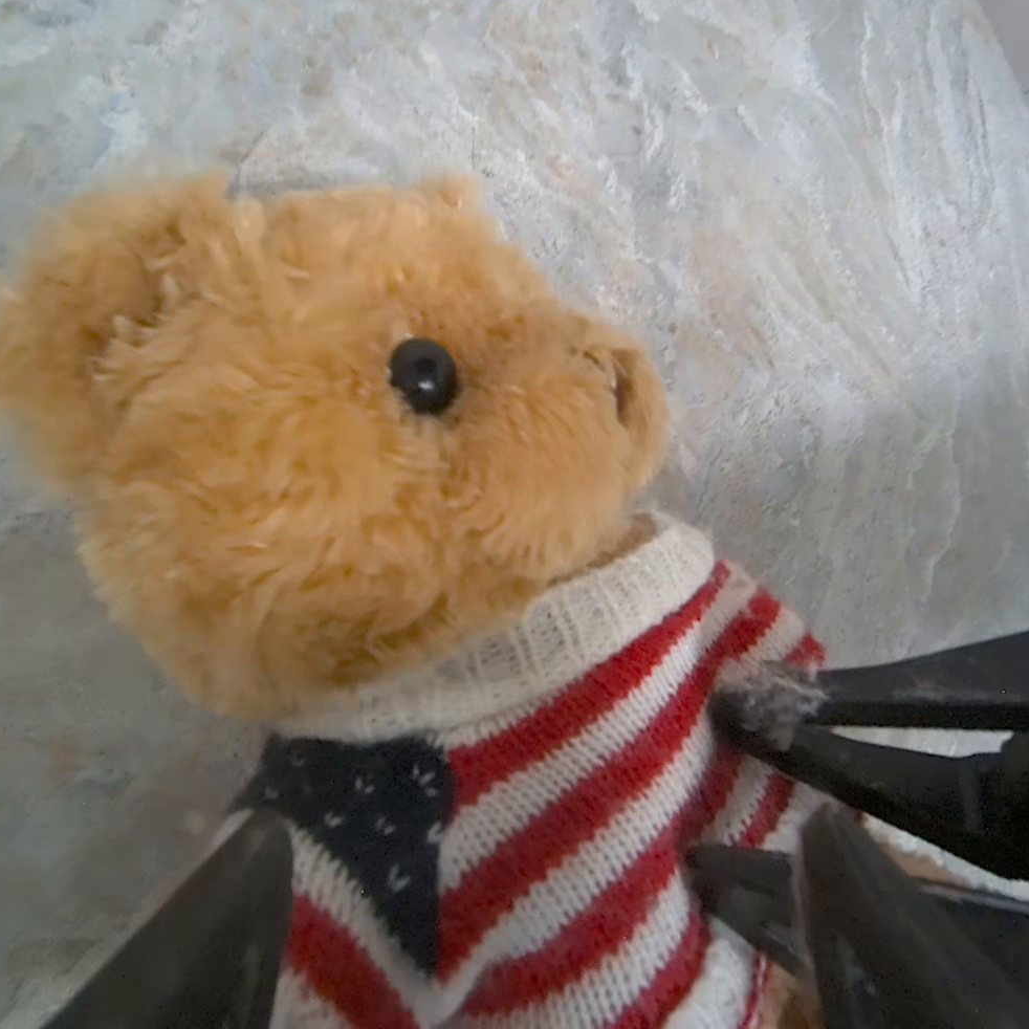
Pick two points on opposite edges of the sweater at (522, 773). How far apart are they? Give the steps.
Actual size ≈ 10.8 cm
Endpoints: (257, 773), (778, 773)
Size in pixels = 778 - 257 = 521 px
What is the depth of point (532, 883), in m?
0.117
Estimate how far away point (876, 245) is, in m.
0.390
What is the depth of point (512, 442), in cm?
12.5
